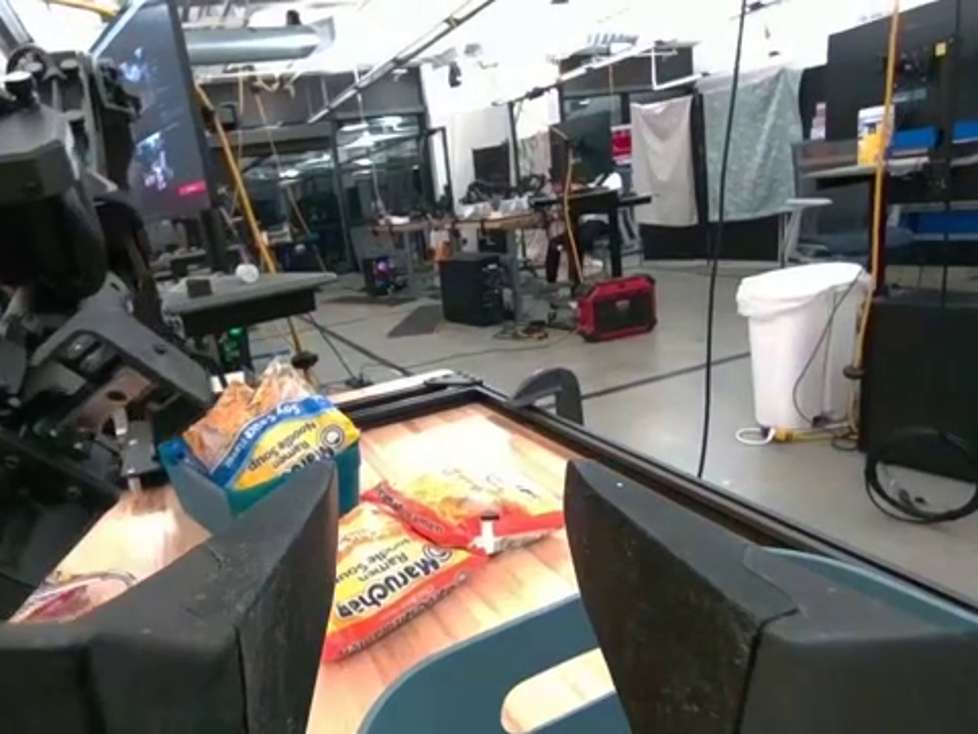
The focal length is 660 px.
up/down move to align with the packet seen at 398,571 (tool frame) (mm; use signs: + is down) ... 215
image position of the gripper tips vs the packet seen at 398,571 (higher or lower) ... higher
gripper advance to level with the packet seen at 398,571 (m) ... 0.256
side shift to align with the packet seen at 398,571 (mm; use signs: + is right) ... -11
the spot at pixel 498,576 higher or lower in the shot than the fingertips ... lower
